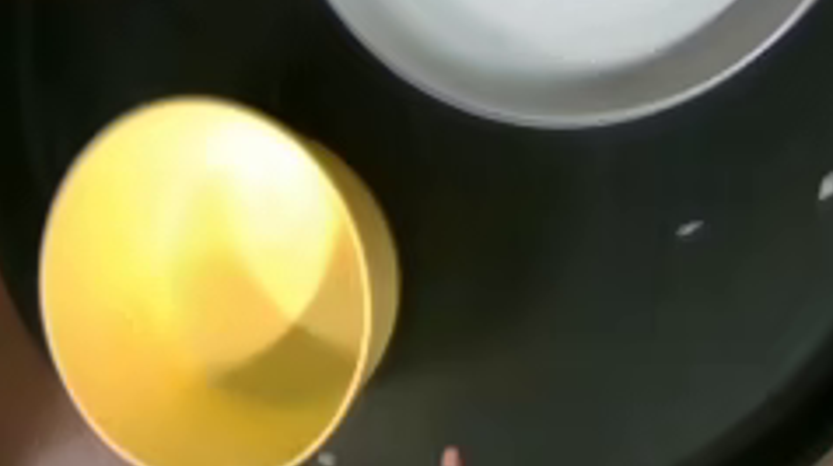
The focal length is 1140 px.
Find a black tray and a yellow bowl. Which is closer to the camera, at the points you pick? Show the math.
Black tray: at (663, 303), depth: about 35.4 cm
Yellow bowl: at (218, 282), depth: about 40.1 cm
Comparison: 35.4 < 40.1
Answer: black tray
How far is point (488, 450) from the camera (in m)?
0.373
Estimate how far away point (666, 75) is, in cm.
34.8
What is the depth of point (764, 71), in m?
0.343
